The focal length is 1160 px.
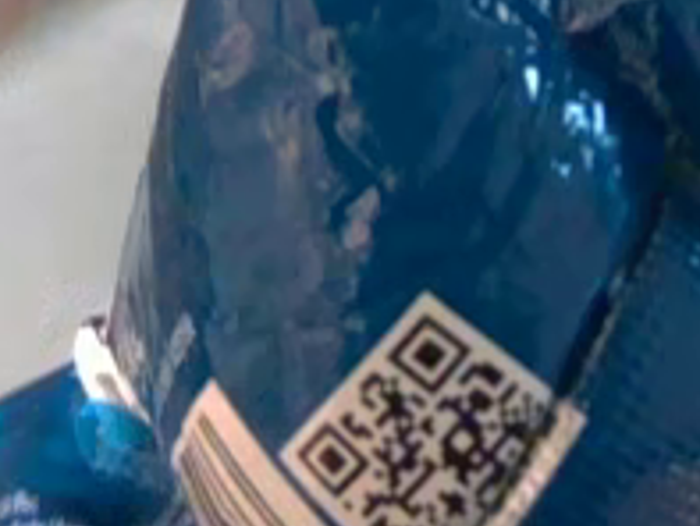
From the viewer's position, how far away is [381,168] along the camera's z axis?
0.070 metres

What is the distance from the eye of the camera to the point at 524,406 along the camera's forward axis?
68mm

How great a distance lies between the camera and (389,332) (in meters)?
0.070

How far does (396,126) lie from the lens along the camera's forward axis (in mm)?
69

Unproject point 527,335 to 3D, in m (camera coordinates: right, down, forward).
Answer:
(0.010, 0.004, 0.067)

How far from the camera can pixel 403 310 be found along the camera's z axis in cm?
6.9

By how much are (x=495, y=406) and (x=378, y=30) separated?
0.023m

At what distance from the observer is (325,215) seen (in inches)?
2.81

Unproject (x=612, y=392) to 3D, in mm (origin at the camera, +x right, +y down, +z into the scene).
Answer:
(15, 7, 67)

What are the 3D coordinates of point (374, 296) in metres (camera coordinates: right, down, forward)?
(0.002, 0.002, 0.070)

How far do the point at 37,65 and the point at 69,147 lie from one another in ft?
0.119

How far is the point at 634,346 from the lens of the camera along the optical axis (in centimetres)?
6.7

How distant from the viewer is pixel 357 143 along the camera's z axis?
0.231ft

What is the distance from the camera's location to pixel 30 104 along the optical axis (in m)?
0.461
